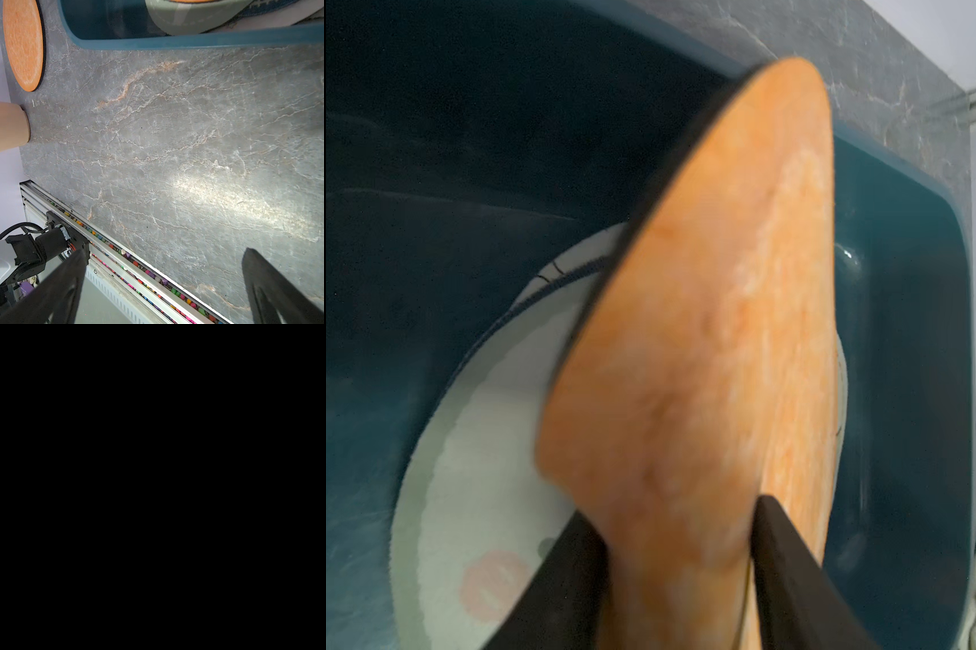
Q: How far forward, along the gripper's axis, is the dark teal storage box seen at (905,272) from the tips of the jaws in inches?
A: about 6.7 inches
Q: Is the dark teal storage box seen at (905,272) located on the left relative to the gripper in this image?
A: no
